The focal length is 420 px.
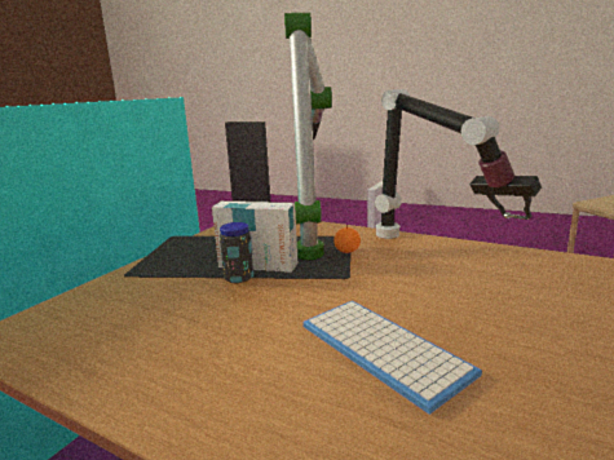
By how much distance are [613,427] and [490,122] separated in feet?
1.864

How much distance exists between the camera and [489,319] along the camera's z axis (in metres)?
0.834

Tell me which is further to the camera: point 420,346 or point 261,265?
point 261,265

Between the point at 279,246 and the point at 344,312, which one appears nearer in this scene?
the point at 344,312

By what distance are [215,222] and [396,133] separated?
1.819 ft

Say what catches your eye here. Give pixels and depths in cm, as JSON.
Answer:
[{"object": "box", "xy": [264, 231], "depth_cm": 105.7}, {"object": "jar", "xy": [235, 252], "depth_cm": 99.7}, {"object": "keyboard", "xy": [394, 354], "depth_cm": 71.4}]

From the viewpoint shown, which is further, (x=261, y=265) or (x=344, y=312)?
(x=261, y=265)

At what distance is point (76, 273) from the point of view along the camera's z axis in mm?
1336

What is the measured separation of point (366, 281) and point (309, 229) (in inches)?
8.44

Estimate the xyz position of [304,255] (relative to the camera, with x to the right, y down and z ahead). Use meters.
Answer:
(-0.006, 0.067, 1.137)

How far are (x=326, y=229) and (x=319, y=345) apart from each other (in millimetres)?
649

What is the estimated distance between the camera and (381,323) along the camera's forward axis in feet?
2.644

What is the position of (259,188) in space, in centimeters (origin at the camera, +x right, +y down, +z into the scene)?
(-32.3, -28.6, 286.8)

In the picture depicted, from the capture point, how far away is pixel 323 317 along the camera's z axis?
83.7cm

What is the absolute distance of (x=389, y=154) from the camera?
1202 mm

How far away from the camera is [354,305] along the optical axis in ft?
2.871

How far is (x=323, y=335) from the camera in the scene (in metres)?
0.784

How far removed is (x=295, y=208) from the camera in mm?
1116
